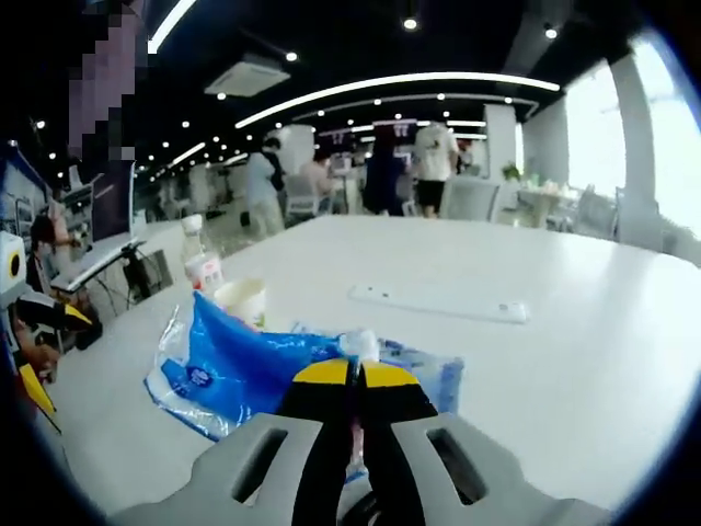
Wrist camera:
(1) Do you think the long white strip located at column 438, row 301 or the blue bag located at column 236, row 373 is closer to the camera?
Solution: the blue bag
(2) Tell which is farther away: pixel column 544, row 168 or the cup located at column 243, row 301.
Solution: pixel column 544, row 168
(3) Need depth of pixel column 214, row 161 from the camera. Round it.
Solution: 411 centimeters
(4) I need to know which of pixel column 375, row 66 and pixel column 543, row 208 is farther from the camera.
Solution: pixel column 375, row 66
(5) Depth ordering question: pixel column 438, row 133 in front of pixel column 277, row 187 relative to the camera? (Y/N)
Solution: Y
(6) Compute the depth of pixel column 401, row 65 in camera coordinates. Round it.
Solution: 266 centimeters
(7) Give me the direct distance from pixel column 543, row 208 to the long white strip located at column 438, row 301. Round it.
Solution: 310 centimeters
